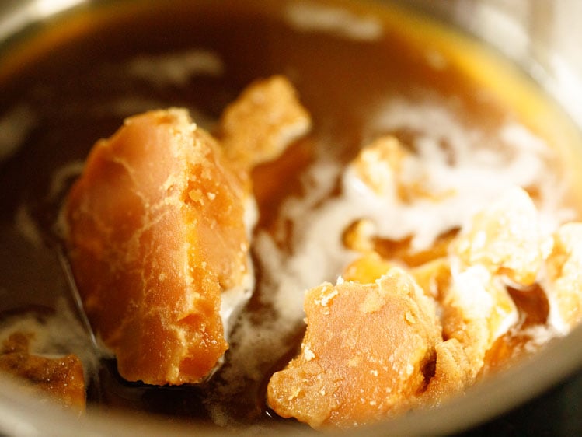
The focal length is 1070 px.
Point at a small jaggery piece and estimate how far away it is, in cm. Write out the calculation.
Location: (158, 246)
Endpoints: (155, 111), (160, 384)
Apparent size = √((160 - 155)² + (384 - 111)²) = 273 px
Real size ≈ 5.0 cm
Distance = focal length × real size / apparent size = 1070 × 5.0 / 273 = 19.6 cm
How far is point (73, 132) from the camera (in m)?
0.232
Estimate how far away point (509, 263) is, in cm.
19.8
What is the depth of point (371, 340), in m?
0.181
